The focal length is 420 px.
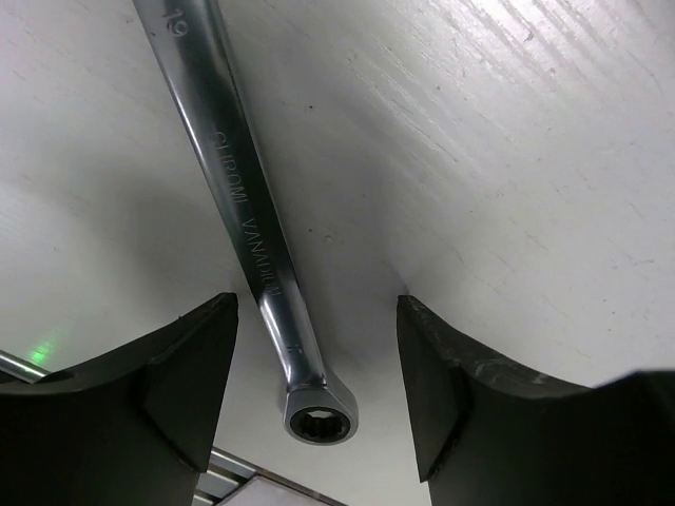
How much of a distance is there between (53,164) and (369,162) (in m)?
0.097

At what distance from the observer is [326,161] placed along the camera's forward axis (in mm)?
121

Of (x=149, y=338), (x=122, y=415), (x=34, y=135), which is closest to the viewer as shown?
(x=122, y=415)

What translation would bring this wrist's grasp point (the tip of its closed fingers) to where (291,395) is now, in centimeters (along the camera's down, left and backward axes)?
(3.9, 1.0, -1.8)

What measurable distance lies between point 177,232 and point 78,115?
0.044 m

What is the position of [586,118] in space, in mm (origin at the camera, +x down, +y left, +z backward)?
(-37, -69, -110)

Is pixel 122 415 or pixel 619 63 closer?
pixel 122 415

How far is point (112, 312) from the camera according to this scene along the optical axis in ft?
0.522

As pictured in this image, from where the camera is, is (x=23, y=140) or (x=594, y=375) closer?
(x=23, y=140)

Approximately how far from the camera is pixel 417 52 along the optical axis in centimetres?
10.4

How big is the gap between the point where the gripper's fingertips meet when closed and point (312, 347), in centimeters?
1.9

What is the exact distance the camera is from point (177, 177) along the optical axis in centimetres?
12.6

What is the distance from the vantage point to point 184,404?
0.321 feet

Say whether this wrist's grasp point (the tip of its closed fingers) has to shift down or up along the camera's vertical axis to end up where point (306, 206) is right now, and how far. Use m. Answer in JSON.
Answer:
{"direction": "up", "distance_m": 0.033}

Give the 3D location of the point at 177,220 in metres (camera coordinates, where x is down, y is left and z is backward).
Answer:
(-0.012, 0.049, -0.135)

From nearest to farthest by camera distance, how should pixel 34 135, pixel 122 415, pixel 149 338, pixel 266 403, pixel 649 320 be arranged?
pixel 122 415 < pixel 149 338 < pixel 34 135 < pixel 649 320 < pixel 266 403

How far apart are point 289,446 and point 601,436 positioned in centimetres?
18.3

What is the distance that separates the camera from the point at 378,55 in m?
0.105

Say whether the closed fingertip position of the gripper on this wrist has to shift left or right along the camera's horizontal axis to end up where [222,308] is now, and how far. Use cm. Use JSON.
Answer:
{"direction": "left", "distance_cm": 2.8}

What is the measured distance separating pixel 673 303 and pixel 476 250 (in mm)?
74

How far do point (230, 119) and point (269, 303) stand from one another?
0.063 m

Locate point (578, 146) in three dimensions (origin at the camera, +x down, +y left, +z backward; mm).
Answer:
(-31, -69, -114)

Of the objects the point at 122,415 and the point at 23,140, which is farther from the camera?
the point at 23,140

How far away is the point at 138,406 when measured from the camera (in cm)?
7.6

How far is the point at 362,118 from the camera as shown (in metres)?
0.113

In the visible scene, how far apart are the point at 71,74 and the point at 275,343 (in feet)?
0.346

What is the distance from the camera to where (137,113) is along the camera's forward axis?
0.116 metres
